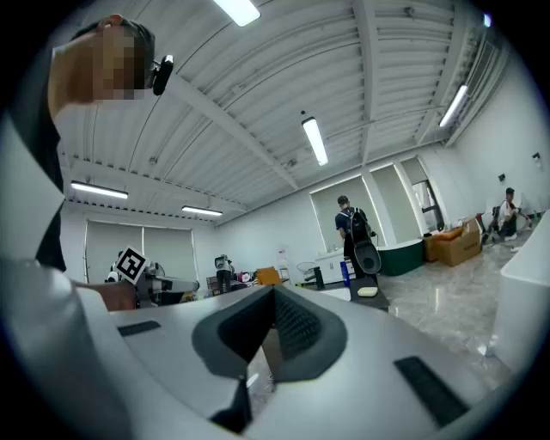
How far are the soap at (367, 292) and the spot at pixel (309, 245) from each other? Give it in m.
3.00 metres
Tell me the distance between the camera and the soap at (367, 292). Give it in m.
0.59 metres
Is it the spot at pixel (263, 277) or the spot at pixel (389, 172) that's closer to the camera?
the spot at pixel (263, 277)
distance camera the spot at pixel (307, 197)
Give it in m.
3.80 metres
